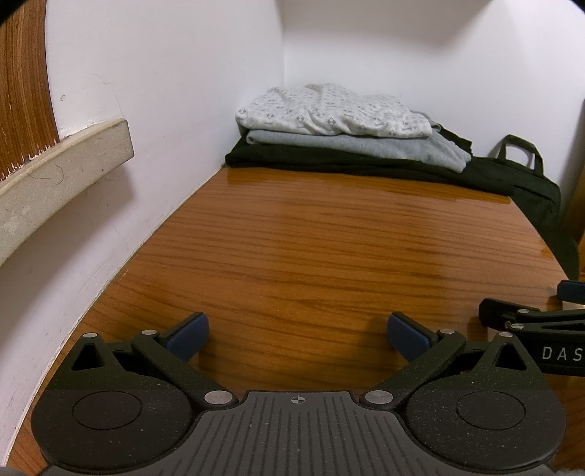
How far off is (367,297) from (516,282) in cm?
13.0

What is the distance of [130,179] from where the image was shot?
0.677ft

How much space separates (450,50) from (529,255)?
0.53 m

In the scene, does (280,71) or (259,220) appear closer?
(259,220)

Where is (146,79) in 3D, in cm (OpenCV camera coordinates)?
(-14.0, -15.4, 19.0)

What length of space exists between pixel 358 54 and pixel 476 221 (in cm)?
48.1

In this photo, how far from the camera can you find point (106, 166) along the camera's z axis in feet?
0.47

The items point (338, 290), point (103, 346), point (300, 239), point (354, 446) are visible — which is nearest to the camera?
point (354, 446)

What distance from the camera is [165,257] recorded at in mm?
202

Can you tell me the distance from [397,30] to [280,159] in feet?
1.49

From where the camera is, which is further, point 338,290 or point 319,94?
point 319,94

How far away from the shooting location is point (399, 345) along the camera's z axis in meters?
0.12

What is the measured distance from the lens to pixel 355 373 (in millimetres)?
125

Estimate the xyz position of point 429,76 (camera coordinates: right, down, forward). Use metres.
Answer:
(0.299, -0.388, 0.488)

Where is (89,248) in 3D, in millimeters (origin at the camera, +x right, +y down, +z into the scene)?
(-161, 0, 170)

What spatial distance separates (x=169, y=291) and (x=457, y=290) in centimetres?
19.8

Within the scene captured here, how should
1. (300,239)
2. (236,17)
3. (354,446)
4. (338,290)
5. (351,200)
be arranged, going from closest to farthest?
(354,446), (338,290), (300,239), (351,200), (236,17)

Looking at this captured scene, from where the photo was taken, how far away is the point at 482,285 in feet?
0.55

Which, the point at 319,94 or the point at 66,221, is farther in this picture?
the point at 319,94

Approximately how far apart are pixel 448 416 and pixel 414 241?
18.3 cm

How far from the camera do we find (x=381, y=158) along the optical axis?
1.018 ft

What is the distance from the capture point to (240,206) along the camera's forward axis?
10.34 inches

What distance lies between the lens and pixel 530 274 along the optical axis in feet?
0.57
